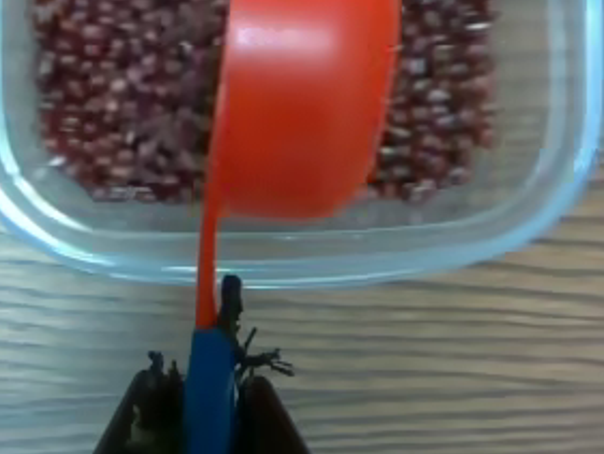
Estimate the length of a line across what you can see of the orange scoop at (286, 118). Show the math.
Physical size ≈ 2.8 cm
Edge pixels: (215, 109), (379, 131)
Apparent size = sqrt((379 - 215)^2 + (131 - 109)^2) = 165 px
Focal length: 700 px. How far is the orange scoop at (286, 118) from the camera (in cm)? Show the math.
Distance from the camera = focal length * physical size / apparent size = 700 * 2.8 / 165 = 11.9 cm
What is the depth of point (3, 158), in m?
0.163
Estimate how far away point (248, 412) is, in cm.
7.8
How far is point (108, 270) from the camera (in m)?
0.163
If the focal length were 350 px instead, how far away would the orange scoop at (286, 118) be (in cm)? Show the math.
Distance from the camera = focal length * physical size / apparent size = 350 * 2.8 / 165 = 5.9 cm
